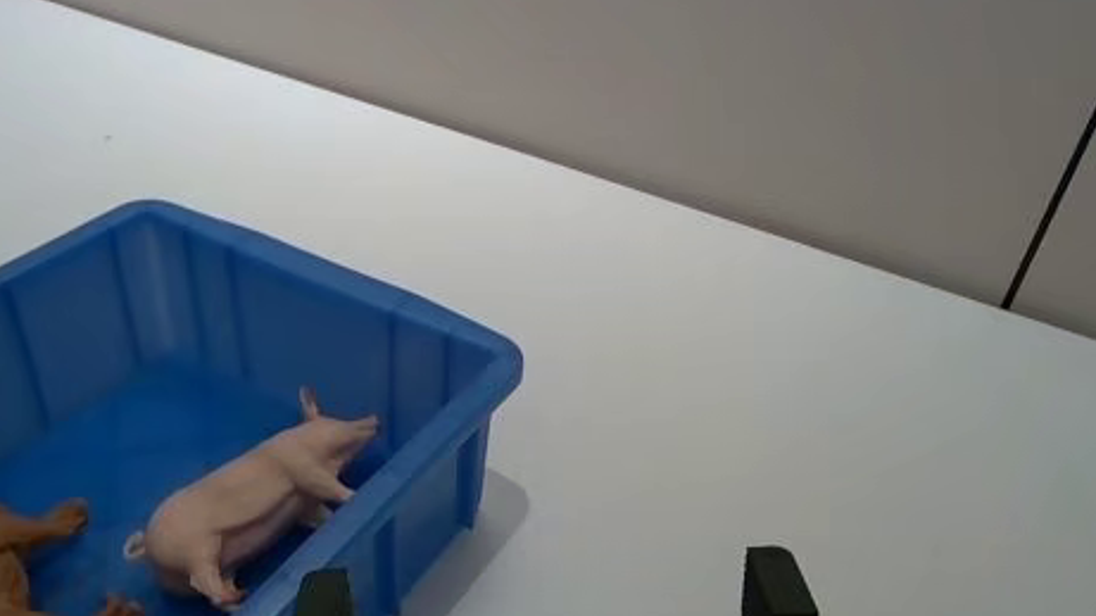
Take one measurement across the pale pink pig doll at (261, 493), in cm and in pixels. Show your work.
Actual size: about 8.1 cm
Edges: (166, 587), (338, 419)
Apparent size = sqrt((338 - 166)^2 + (587 - 419)^2) = 240 px
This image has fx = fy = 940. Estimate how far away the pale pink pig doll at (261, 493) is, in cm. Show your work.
Depth = focal length * actual size / apparent size = 940 * 8.1 / 240 = 31.7 cm
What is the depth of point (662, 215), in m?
0.545
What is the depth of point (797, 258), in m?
0.519
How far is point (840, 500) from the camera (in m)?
0.373
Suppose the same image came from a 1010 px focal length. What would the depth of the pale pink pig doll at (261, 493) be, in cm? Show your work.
Depth = focal length * actual size / apparent size = 1010 * 8.1 / 240 = 34.1 cm
